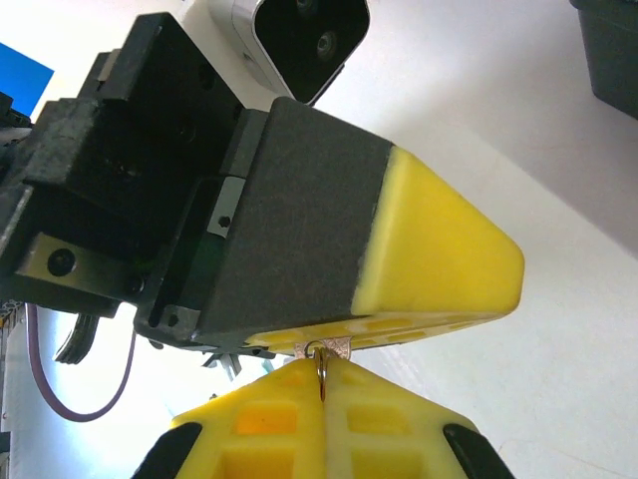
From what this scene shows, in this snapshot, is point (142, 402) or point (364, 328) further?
point (142, 402)

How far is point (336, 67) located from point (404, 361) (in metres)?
0.171

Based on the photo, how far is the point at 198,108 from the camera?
96 mm

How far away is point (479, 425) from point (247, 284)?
0.583 feet

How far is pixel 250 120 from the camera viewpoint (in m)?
0.103

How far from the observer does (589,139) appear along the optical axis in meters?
0.203

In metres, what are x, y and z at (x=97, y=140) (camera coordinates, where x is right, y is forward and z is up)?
(-0.044, 0.079, 0.020)

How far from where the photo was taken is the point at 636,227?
0.181 metres

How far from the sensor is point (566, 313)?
0.620 feet

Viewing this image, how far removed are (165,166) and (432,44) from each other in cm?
26.0

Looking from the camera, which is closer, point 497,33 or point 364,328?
point 364,328

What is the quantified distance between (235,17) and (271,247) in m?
0.080

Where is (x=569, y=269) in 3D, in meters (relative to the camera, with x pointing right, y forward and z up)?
(0.127, 0.193, -0.016)

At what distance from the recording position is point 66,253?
0.084 meters

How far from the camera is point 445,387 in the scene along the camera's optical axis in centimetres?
21.6

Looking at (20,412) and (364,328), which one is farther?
(20,412)

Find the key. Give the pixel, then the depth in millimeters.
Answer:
(324, 347), 94 millimeters

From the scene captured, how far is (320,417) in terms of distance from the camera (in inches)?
2.56
